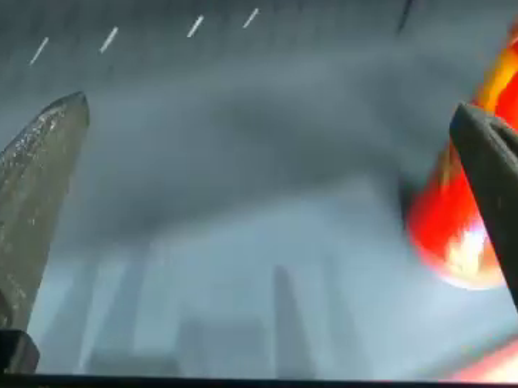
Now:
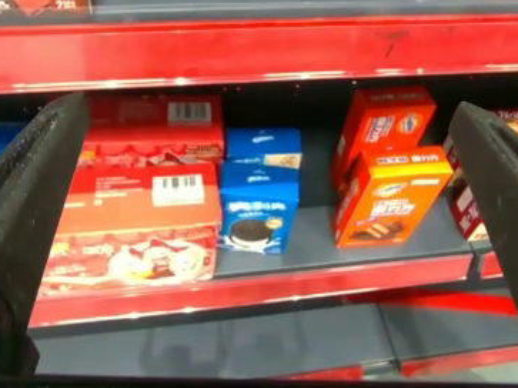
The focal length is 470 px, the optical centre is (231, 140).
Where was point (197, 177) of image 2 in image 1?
out of view
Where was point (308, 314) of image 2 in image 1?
out of view
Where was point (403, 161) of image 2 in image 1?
out of view
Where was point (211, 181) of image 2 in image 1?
out of view
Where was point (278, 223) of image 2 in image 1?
out of view
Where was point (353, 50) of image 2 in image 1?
out of view
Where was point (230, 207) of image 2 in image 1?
out of view
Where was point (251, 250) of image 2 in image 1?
out of view
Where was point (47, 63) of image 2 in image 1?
out of view
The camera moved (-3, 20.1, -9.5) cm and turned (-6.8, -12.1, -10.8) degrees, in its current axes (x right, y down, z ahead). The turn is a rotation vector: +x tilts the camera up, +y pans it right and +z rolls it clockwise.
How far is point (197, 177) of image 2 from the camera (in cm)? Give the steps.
Same point in image 1: out of view, so can't triangulate
Depth by eye ≈ 53.0 cm
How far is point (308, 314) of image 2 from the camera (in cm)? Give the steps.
Same point in image 1: out of view, so can't triangulate
Depth by eye ≈ 101.9 cm
